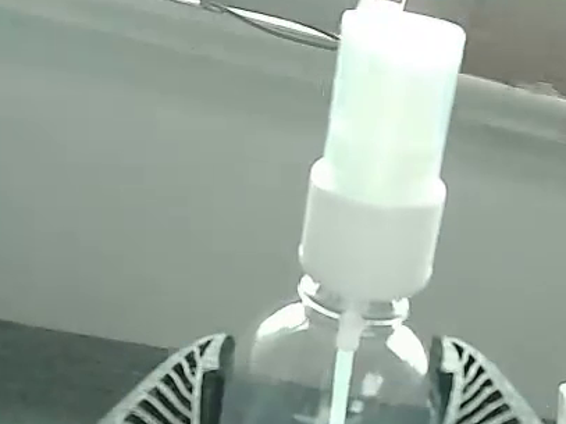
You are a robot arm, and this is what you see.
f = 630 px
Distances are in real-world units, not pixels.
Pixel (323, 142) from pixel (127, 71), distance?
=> Estimated: 0.150 metres.
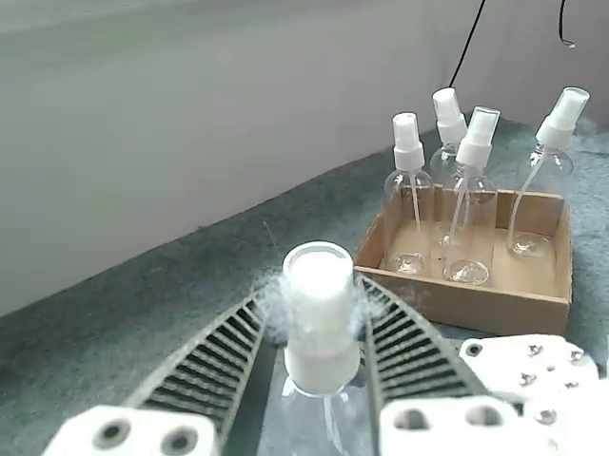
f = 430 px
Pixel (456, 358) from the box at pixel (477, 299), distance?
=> Estimated: 0.233 metres.
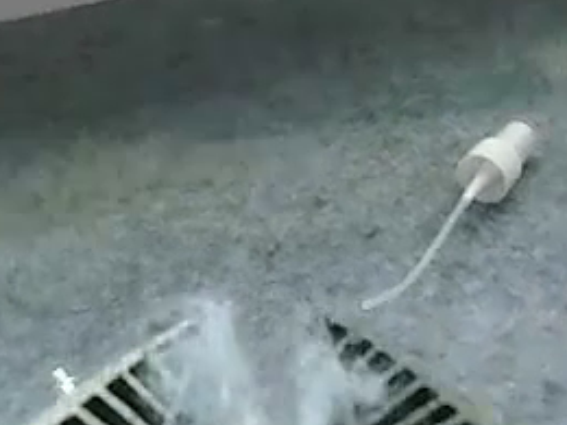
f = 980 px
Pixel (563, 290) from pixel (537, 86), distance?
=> Estimated: 0.117 metres.
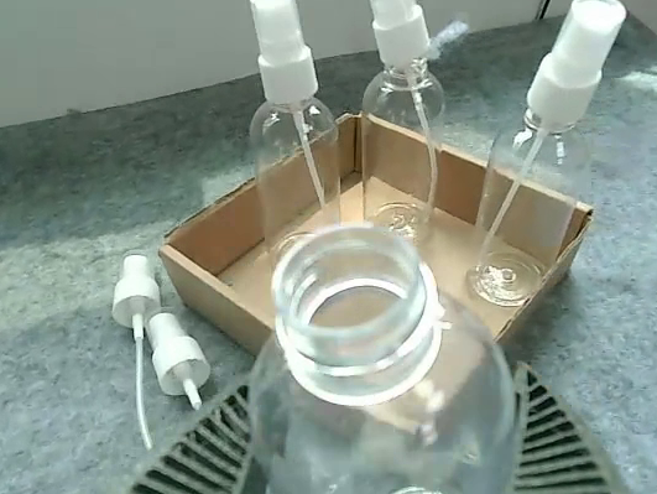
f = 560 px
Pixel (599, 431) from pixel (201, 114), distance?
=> Estimated: 0.351 metres.
